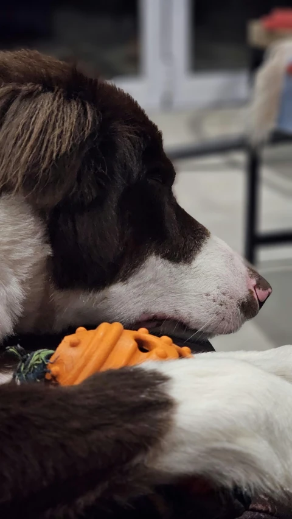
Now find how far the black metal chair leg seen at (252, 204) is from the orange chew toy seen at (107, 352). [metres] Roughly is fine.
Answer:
Close to 1.4 m.
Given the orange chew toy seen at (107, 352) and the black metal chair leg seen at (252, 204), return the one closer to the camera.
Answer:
The orange chew toy, I think.
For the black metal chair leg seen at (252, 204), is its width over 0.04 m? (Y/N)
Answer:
N.
